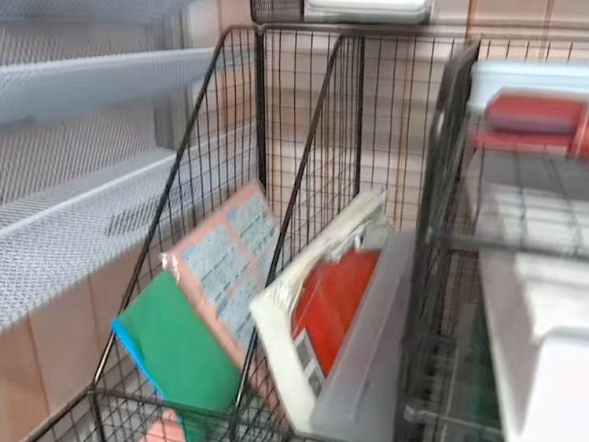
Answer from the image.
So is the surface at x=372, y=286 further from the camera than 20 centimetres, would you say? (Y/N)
Y
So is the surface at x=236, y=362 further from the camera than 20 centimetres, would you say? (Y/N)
Y
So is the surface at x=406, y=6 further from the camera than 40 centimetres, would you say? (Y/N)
N
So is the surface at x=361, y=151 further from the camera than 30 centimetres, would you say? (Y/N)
Y
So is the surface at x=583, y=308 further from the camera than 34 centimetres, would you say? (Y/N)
N
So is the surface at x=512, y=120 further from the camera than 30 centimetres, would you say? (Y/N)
N
